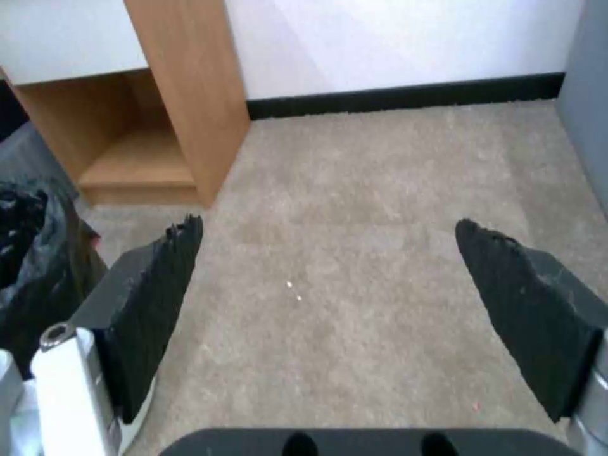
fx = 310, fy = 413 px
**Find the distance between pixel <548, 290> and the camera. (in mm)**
79 mm

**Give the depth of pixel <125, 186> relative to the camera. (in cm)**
79.6 cm

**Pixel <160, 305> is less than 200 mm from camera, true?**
yes

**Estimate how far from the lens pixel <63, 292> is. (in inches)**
13.0 in

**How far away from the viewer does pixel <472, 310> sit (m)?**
0.493 m

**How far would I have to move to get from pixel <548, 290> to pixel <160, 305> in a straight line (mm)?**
109 mm

